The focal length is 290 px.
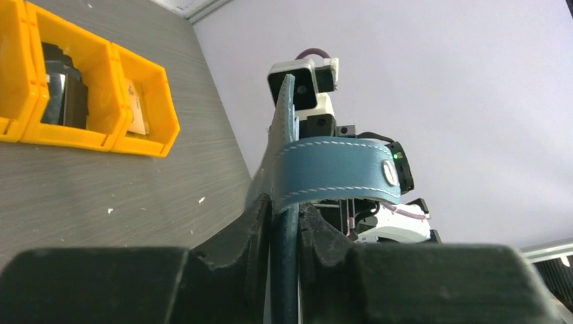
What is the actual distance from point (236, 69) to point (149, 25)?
27.9cm

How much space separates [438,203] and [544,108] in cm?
34.4

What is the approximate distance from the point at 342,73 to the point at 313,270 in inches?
33.25

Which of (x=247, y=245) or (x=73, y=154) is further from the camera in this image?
(x=73, y=154)

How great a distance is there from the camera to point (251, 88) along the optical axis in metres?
0.927

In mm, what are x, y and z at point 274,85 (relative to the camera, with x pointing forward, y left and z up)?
(261, 10, 70)

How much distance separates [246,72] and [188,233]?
0.547 metres

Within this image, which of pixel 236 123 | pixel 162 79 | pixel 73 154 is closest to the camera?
pixel 73 154

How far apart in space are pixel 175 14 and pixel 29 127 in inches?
25.71

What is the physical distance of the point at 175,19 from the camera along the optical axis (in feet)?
2.815

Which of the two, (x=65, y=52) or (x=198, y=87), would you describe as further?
(x=198, y=87)

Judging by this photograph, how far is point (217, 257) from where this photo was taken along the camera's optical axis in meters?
0.071

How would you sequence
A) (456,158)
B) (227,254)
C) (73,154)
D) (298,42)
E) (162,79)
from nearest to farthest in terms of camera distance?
(227,254)
(73,154)
(162,79)
(456,158)
(298,42)

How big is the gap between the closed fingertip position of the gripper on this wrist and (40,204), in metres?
0.392

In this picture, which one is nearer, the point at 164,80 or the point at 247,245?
the point at 247,245

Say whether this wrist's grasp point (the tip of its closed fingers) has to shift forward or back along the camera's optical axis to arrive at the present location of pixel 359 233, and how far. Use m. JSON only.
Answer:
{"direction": "forward", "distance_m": 0.223}

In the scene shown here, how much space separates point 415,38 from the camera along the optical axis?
0.783 m

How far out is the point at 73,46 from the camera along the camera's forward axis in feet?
1.474

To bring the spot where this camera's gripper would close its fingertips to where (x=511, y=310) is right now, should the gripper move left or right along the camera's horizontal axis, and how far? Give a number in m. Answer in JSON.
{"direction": "right", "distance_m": 0.026}

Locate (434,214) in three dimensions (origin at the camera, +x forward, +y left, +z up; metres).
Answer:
(0.817, -0.418, -0.142)

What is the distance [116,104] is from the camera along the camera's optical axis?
1.487 ft

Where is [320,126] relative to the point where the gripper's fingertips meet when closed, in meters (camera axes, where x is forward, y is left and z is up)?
(0.092, -0.031, 0.049)

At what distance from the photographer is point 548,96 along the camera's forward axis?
71.6 centimetres

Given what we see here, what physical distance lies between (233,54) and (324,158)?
91.2 cm

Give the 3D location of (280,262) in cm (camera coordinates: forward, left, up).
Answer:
(10.9, 0.2, -3.7)

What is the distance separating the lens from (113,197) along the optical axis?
474 mm

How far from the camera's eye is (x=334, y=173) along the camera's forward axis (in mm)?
107
